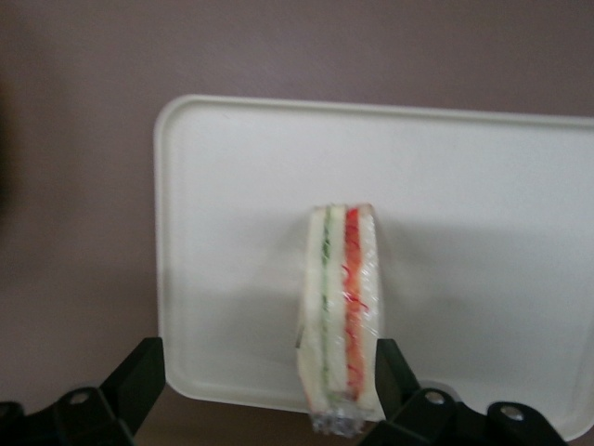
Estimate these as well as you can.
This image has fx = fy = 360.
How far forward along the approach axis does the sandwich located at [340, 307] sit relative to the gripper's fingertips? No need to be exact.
7 cm

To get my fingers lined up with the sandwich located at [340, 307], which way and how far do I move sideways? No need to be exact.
right 4 cm

